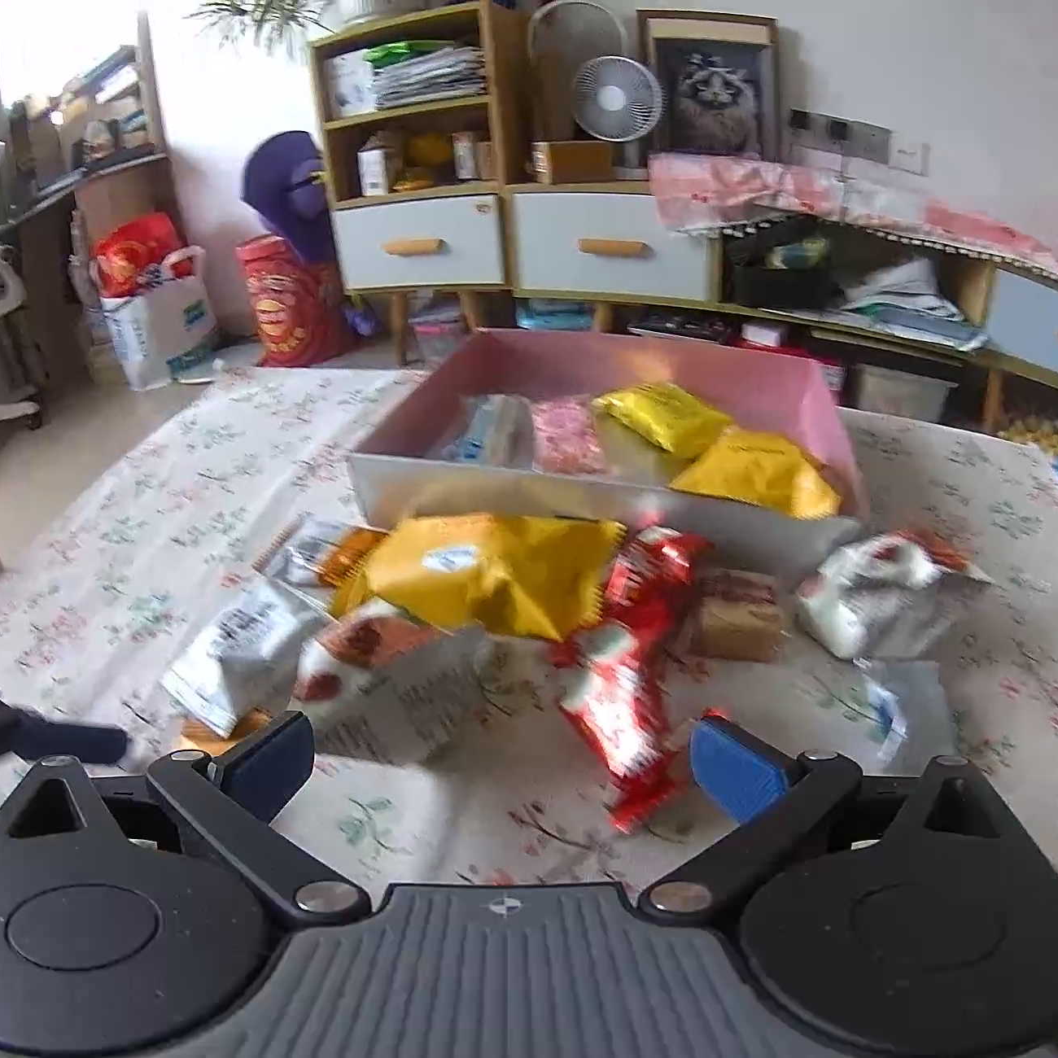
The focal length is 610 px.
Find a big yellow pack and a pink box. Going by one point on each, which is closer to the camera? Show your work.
Big yellow pack: at (512, 574), depth ~ 22.8 cm
Pink box: at (770, 391), depth ~ 38.3 cm
Depths: 22.8 < 38.3
Closer: big yellow pack
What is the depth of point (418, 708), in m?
0.196
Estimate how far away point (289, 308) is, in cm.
130.7
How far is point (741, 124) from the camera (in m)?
0.911
